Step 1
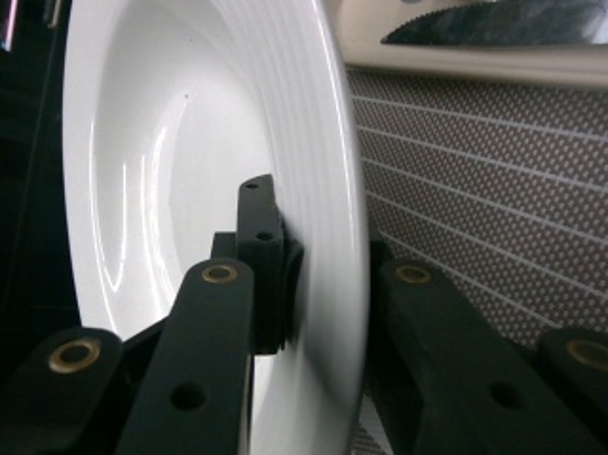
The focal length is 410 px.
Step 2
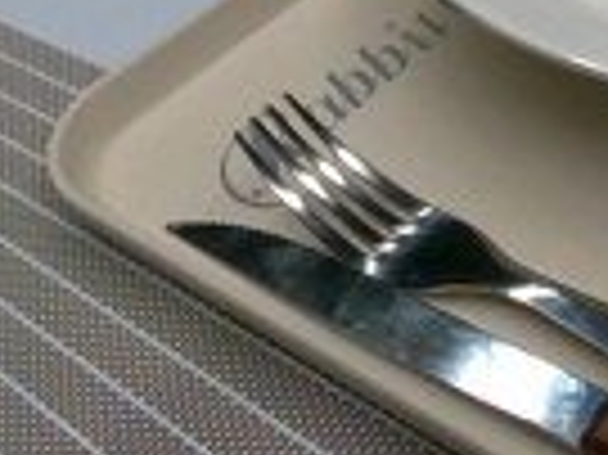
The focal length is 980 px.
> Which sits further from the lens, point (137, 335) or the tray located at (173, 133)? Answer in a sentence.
Comparing point (137, 335) and the tray located at (173, 133), the more distant object is the tray located at (173, 133).
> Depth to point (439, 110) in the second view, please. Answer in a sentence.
Along the camera's viewing axis, point (439, 110) in the second view is 9.6 inches out.
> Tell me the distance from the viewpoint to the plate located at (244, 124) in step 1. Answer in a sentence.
The depth of the plate located at (244, 124) in step 1 is 5.8 inches.
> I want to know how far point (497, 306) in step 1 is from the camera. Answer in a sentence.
The scene depth at point (497, 306) in step 1 is 5.2 inches.
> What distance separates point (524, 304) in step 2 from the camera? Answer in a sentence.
Point (524, 304) in step 2 is at a depth of 7.6 inches.
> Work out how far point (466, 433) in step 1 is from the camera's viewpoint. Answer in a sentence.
Measured from the camera, point (466, 433) in step 1 is 1.9 inches away.
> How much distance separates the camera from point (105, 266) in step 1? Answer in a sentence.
From where the picture was taken, point (105, 266) in step 1 is about 7.7 inches away.
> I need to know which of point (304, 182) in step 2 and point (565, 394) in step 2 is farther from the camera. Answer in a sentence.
Of point (304, 182) in step 2 and point (565, 394) in step 2, the one farther from the camera is point (304, 182) in step 2.
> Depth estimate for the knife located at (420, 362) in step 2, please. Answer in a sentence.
The camera sees the knife located at (420, 362) in step 2 at a depth of 7.3 inches.
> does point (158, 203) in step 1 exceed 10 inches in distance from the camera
nope
